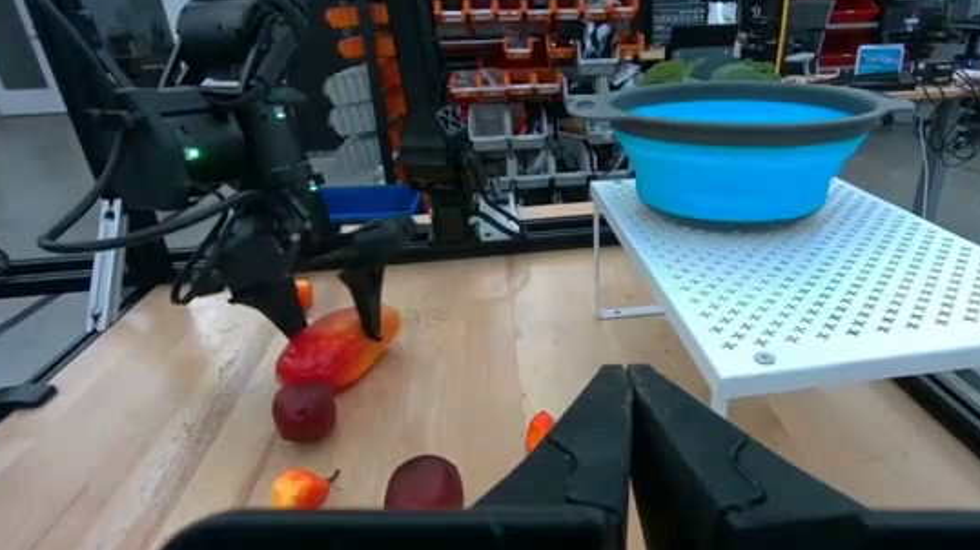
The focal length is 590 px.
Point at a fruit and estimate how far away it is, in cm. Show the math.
Location: (427, 478)
Edge pixels: (388, 482), (461, 482)
Span in the image = 461 - 388 = 73 px
Physical span ≈ 4.3 cm
Distance from the camera = focal length · physical span / span in the image = 590 · 4.3 / 73 = 34.8 cm
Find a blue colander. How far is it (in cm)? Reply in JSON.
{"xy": [738, 146], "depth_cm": 36.2}
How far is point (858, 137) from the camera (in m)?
0.380
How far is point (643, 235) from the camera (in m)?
0.417
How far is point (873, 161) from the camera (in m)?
3.855
